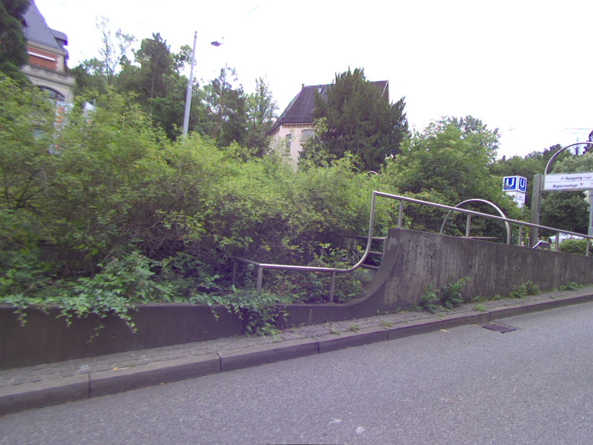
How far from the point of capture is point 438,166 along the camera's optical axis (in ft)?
34.9

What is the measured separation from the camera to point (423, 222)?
11.3m

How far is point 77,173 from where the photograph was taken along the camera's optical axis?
16.6ft

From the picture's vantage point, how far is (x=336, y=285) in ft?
18.0

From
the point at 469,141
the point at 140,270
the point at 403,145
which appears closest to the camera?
the point at 140,270

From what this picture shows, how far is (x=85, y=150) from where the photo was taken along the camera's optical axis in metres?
4.75

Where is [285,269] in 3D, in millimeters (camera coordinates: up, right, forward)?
(-690, -156, 5537)

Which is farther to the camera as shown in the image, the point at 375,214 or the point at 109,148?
the point at 375,214

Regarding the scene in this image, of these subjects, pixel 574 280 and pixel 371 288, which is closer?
pixel 371 288

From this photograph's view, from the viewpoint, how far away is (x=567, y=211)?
191 feet

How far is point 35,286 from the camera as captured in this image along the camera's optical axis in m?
4.69

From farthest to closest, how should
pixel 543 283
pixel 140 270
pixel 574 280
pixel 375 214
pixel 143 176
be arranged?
pixel 574 280 → pixel 543 283 → pixel 375 214 → pixel 143 176 → pixel 140 270

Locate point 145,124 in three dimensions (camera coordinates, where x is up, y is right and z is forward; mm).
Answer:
(1489, -2396, 5855)

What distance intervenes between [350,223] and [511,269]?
349 cm

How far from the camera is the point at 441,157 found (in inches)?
413

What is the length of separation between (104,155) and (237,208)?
2399 millimetres

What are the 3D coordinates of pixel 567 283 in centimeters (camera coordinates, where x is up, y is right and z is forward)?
(-133, 616, 816)

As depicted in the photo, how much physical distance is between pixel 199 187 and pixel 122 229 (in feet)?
4.29

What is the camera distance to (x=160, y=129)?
600cm

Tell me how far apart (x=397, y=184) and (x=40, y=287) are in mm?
8954

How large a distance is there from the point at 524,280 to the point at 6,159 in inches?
357

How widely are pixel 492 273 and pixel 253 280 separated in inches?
182
